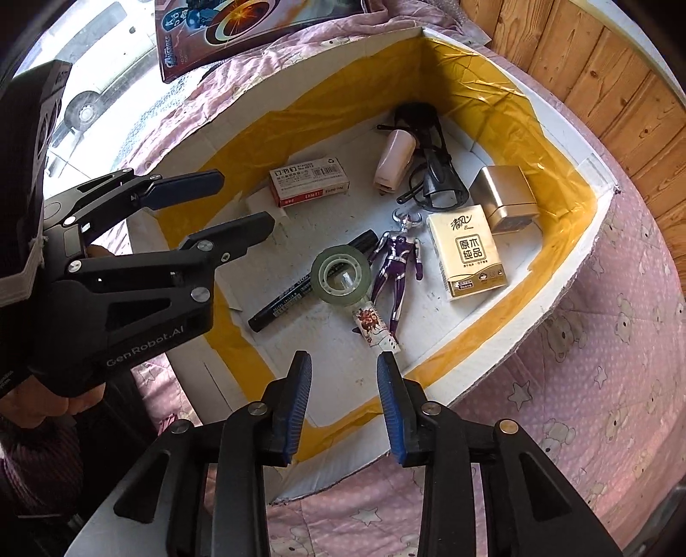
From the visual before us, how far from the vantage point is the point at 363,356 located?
0.710 feet

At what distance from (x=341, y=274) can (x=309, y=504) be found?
222 millimetres

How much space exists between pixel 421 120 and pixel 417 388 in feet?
0.870

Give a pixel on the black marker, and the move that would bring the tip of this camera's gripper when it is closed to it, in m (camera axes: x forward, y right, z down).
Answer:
[282, 302], offset (0.093, -0.053, -0.026)

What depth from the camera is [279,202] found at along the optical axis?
21.9cm

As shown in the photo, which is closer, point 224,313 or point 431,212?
point 224,313

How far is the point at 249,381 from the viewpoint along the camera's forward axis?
161 millimetres

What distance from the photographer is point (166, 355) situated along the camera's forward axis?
10.6 centimetres

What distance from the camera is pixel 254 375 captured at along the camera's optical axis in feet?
0.575

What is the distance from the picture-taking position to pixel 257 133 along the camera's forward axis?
7.20 inches

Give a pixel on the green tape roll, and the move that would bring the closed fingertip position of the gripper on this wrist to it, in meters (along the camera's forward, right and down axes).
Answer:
(341,272), offset (0.075, -0.002, -0.050)

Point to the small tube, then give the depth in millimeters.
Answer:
[371, 327], 201 millimeters

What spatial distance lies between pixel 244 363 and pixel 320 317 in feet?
0.258

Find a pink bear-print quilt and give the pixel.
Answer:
(600, 343)

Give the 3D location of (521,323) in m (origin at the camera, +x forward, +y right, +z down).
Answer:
(0.104, 0.084, 0.016)

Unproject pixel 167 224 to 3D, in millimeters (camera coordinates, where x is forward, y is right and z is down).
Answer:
(185, -150, -56)

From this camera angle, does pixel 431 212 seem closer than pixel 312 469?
No

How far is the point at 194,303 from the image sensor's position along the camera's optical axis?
0.269 feet

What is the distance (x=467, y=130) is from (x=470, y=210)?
0.104 metres

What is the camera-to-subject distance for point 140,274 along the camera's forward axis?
0.269ft

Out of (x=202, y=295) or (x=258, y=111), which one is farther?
(x=258, y=111)
